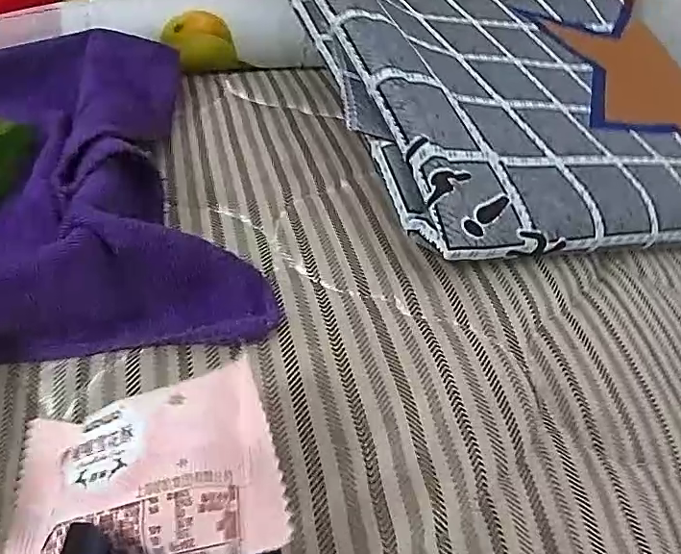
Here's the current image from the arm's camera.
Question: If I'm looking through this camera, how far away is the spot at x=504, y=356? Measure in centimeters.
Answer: Approx. 19.8 cm

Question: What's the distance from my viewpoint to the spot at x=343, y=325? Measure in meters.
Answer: Approx. 0.196 m

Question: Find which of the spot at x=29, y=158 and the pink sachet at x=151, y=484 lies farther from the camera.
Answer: The spot at x=29, y=158

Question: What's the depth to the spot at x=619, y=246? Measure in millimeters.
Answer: Approx. 241 mm

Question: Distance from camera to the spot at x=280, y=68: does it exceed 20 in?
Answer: No

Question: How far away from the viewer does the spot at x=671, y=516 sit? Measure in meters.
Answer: Approx. 0.159 m

